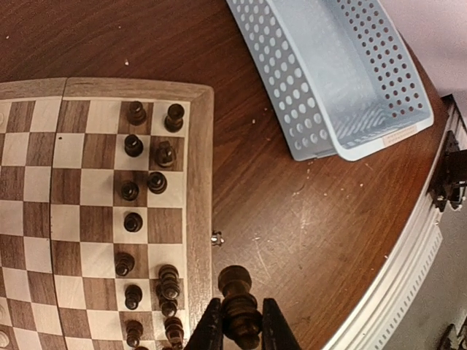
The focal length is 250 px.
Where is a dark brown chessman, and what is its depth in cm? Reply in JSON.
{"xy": [176, 112], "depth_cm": 17.9}
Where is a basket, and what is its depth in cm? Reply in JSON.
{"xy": [341, 78], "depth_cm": 30.4}
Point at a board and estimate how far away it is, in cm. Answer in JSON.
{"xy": [66, 127], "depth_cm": 17.4}
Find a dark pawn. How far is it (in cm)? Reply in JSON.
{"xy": [133, 145], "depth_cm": 17.1}
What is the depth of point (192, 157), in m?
0.210
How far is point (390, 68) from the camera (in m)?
0.284
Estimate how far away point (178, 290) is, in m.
0.153
